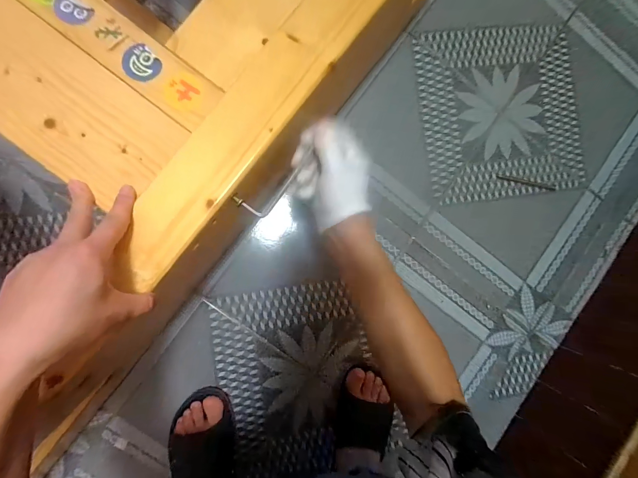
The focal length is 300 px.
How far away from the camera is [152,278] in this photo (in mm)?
289

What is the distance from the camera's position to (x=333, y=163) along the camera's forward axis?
29.4 centimetres

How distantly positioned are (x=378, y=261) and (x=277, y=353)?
314 millimetres

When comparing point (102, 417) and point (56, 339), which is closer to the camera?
point (56, 339)

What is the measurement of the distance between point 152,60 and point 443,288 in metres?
0.55

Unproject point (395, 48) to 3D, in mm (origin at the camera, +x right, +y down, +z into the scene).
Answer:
(140, -348, 540)

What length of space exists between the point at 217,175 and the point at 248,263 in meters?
0.23

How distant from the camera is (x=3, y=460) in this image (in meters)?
0.19

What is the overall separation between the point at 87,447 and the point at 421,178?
0.72 meters

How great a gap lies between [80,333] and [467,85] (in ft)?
2.21

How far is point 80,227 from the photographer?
10.37 inches

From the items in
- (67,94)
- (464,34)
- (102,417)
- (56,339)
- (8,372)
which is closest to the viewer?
(8,372)

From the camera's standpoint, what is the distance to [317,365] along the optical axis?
20.55 inches

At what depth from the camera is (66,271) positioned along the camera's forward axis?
225mm

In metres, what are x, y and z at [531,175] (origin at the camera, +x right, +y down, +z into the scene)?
(0.413, -0.124, 0.575)

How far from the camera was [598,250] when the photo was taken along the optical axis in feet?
1.95

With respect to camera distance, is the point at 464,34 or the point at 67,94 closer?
the point at 67,94

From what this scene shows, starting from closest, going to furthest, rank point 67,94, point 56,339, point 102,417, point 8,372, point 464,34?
1. point 8,372
2. point 56,339
3. point 67,94
4. point 102,417
5. point 464,34

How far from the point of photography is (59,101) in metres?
0.30

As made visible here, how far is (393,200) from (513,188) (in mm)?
241

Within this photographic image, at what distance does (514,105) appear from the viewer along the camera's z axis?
56.8cm

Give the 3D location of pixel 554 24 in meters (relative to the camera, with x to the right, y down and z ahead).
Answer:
(0.455, -0.416, 0.573)

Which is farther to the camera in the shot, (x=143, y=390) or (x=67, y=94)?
(x=143, y=390)
